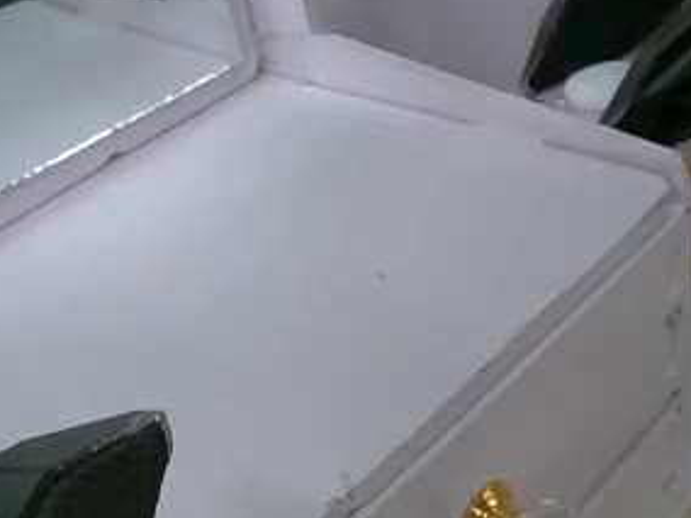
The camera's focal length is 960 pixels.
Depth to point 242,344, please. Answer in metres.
0.185 metres.
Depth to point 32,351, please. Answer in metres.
0.199 metres.
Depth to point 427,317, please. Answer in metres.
0.179 metres.
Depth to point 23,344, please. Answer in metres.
0.202 metres.
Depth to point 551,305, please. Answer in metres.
0.176 metres.
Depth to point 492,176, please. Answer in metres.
0.214 metres.
